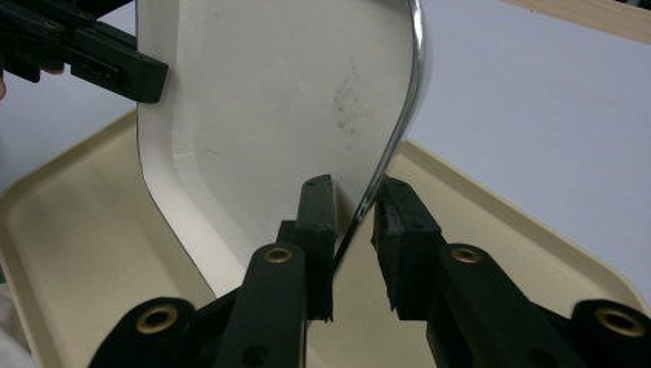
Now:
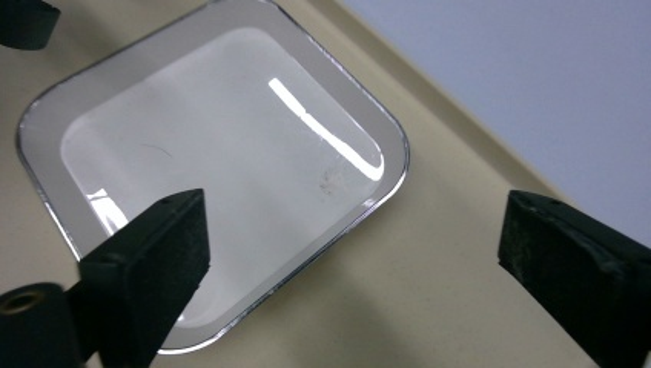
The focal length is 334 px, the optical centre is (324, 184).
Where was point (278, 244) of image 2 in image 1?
hidden
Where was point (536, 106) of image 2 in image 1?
[520, 161]
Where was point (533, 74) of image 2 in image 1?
[514, 137]
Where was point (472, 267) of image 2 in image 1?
hidden
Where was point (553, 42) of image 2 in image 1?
[526, 110]
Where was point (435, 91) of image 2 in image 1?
[434, 160]
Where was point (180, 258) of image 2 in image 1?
on the gripper
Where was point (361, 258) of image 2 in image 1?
hidden
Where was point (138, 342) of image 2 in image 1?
on the gripper
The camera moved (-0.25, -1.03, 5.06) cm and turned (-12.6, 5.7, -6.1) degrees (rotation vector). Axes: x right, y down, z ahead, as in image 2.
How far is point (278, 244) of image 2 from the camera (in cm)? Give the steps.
In image 1: hidden, so can't triangulate
Depth ≈ 16.0 cm
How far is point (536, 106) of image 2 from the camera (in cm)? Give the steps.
In image 1: (520, 161)
Lens distortion: small
Corrected for the turn = (520, 161) rotated by (12.6, -5.7, 6.1) degrees = (488, 107)
Parallax in x = 488 − 536 = -48 px
Pixels from centre = 488 − 324 = 164 px
Depth = (focal length × move right − pixels from centre × move ahead) / parallax = (334 × (-0.25) − 164 × 5.06) / (-48) = (-83.5 − 829.84) / (-48) = -913.34 / (-48) = 19.0 cm
